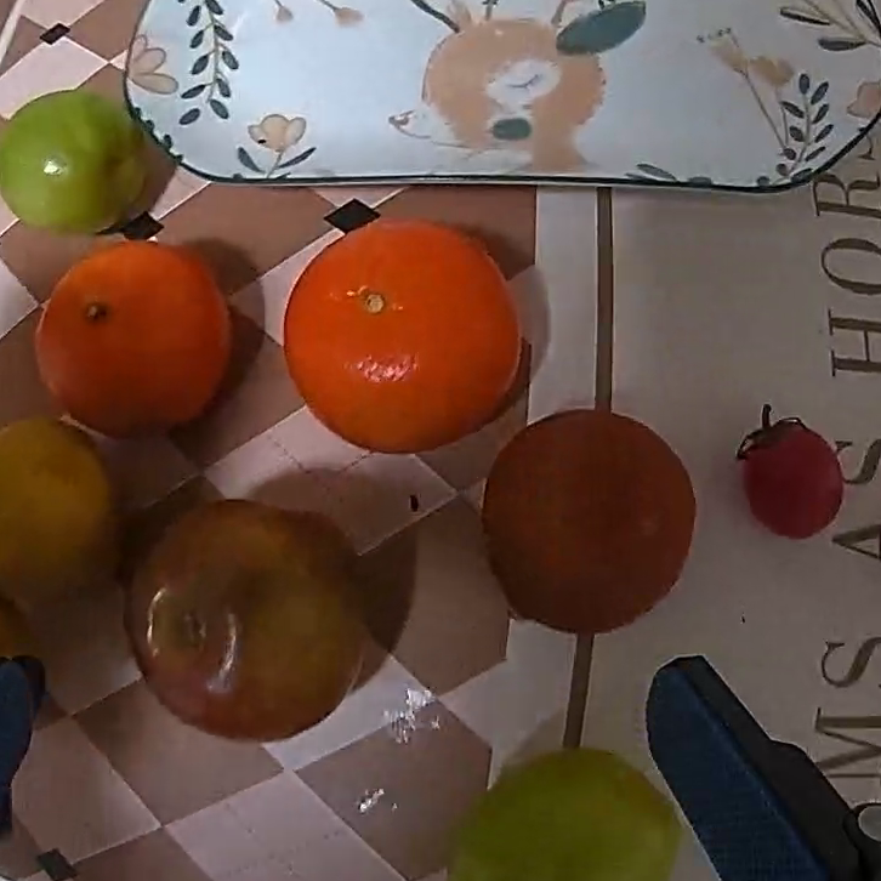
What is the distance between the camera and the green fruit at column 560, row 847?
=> Looks like 5.4 in.
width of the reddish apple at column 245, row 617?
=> It measures about 2.3 in.
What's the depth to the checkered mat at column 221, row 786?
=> It's about 7.7 in away.
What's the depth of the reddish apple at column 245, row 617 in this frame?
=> Roughly 6.3 in.
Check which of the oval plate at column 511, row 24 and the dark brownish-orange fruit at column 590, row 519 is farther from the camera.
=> That's the oval plate.
